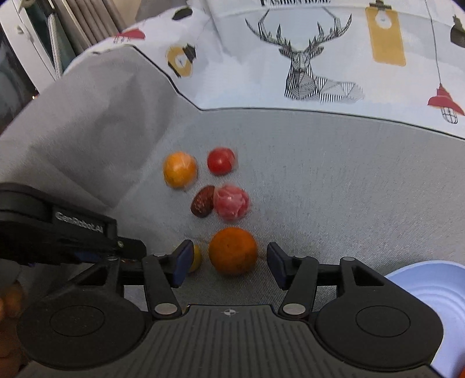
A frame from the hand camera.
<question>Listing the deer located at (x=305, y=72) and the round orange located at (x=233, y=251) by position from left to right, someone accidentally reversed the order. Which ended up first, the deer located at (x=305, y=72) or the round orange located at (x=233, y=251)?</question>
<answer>the deer</answer>
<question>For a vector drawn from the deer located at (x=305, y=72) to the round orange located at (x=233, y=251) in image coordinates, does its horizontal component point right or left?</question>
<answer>left</answer>
